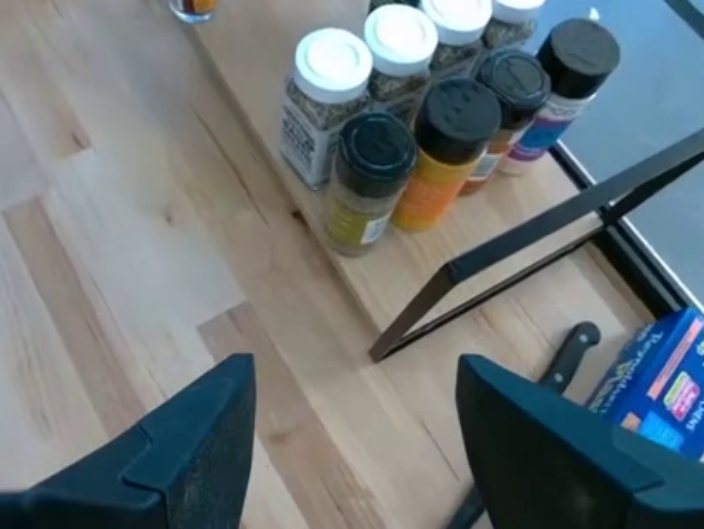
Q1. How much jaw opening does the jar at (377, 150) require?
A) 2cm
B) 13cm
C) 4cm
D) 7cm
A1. C

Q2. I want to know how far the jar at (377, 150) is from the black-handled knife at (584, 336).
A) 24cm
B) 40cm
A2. A

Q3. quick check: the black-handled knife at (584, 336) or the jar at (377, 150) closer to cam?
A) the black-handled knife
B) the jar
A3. B

